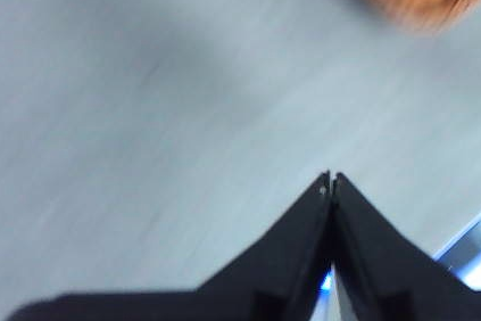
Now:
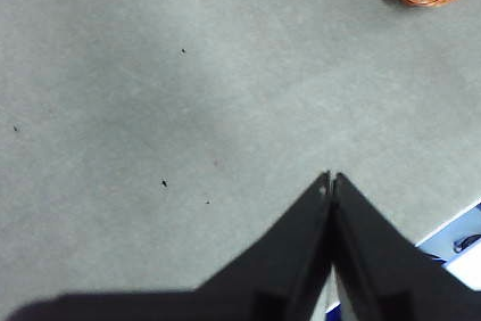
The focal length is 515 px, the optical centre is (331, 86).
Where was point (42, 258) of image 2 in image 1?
out of view
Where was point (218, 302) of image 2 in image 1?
on the gripper
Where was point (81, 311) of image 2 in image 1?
on the gripper
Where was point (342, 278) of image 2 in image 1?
on the gripper
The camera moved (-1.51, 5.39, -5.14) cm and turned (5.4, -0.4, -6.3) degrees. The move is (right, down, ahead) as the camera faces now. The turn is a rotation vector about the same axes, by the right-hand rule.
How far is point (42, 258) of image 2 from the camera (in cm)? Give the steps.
Same point in image 1: out of view, so can't triangulate
Depth ≈ 38.0 cm
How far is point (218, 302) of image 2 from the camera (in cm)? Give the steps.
Same point in image 1: it moves with the camera, so can't triangulate
Depth ≈ 5.6 cm
